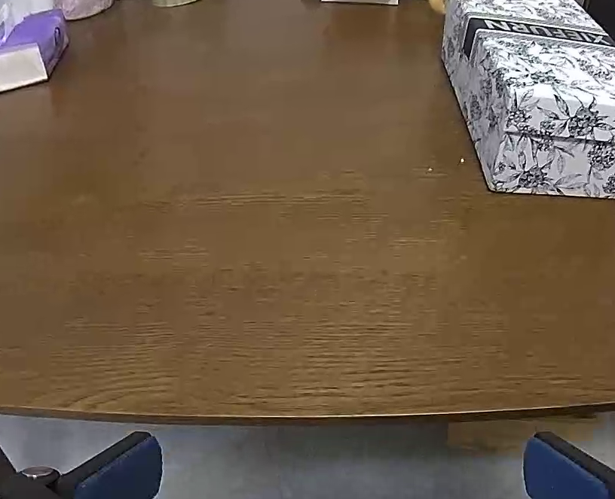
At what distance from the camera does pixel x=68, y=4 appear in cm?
84.3 centimetres
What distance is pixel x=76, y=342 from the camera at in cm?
38.6 centimetres
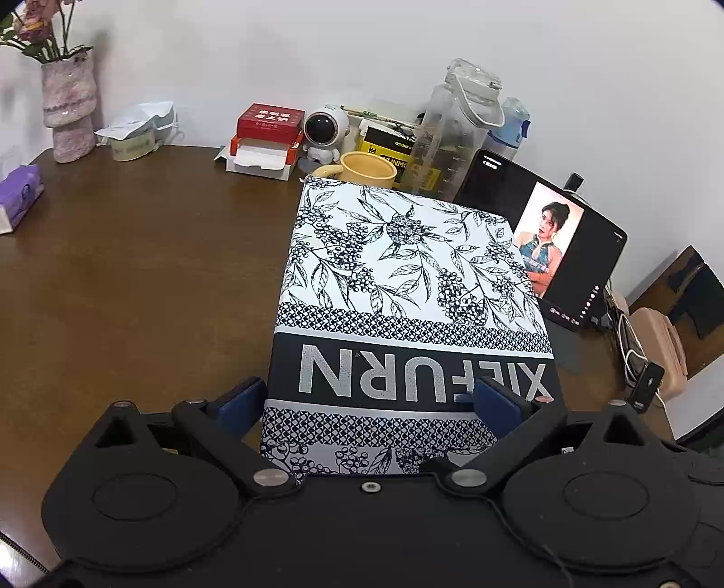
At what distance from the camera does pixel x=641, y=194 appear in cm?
70.5 centimetres
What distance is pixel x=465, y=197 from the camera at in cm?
46.0 centimetres
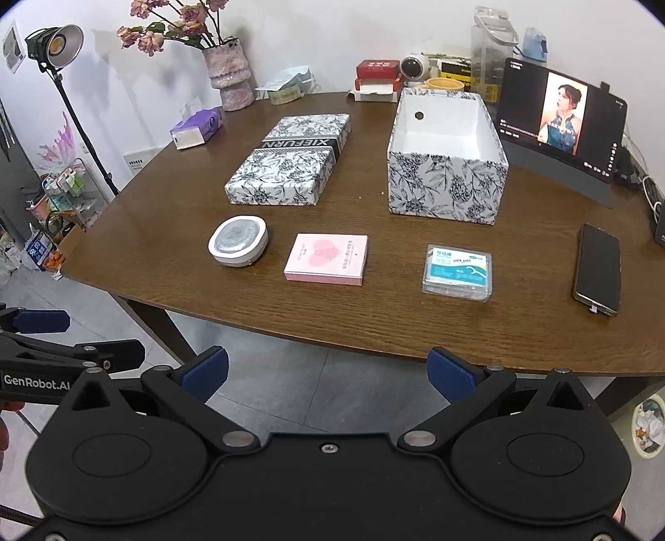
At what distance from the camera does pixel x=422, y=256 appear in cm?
38.9 centimetres
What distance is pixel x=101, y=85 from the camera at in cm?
101.3 centimetres
